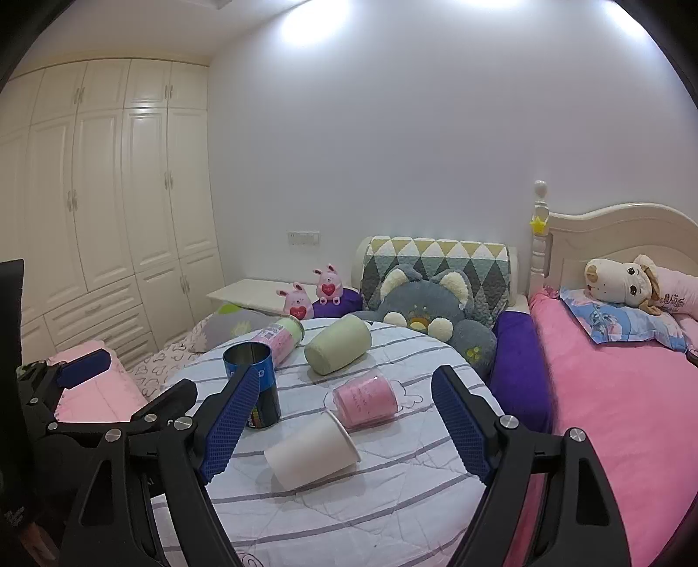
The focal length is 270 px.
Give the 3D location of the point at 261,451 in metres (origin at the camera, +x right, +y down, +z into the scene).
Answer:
(-0.103, 0.188, 0.281)

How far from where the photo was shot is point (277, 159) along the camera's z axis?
143.9 centimetres

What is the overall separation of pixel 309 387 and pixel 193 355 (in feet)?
3.742

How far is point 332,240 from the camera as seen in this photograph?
146.3cm

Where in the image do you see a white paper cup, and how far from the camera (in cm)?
(312, 449), 23.1 cm

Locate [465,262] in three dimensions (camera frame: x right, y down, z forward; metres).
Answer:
(0.484, -0.144, 0.998)

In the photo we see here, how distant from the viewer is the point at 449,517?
17.8cm

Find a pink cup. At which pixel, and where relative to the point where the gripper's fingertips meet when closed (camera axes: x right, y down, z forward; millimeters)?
[367, 401], offset (25, 87, 174)

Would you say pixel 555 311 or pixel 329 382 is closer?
pixel 329 382

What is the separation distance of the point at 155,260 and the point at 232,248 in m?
0.606

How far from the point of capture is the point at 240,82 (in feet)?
4.442

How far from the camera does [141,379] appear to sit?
1034 millimetres

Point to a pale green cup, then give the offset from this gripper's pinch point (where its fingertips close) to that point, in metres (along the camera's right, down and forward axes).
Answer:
(338, 349), offset (-0.011, 0.045, 0.296)

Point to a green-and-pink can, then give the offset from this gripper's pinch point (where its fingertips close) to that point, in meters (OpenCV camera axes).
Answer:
(279, 340), offset (-0.112, 0.036, 0.322)

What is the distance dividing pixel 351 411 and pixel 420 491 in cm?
12.7

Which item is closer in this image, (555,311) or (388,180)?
(555,311)

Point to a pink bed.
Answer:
(620, 419)

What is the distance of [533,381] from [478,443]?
24.84 inches

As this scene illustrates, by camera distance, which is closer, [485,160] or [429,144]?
[485,160]

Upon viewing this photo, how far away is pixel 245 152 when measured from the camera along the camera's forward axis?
153.4 cm

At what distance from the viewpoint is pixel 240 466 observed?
257 mm

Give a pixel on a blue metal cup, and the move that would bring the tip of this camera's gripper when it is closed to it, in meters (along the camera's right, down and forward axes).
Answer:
(268, 401), offset (-0.098, 0.094, 0.185)

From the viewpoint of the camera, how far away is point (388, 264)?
1.143 meters
